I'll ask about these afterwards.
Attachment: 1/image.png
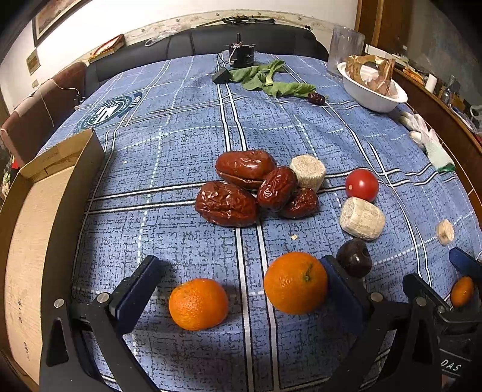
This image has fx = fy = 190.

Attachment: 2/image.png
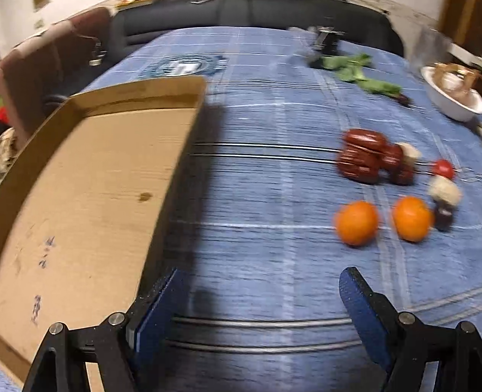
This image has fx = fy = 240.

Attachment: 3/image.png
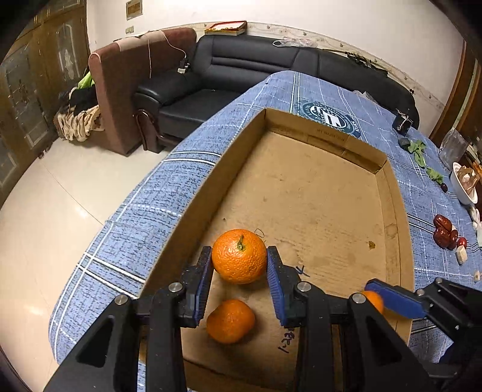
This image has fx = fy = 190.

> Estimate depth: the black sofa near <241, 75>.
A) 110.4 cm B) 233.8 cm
A
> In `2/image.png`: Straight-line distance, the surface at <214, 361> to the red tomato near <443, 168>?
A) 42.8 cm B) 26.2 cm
B
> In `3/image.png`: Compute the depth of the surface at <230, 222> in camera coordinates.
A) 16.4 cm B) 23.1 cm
A
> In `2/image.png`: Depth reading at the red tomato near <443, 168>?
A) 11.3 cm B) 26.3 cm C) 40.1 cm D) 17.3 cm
D
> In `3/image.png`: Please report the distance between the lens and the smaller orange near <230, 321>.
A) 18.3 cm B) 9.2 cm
B
